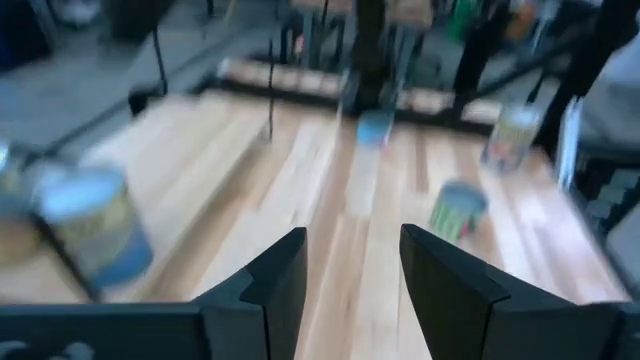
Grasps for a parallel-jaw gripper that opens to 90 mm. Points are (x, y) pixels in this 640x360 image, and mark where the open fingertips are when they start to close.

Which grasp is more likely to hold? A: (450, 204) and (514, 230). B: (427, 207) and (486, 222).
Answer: B

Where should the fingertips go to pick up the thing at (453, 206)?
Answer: [[427, 201], [486, 227]]

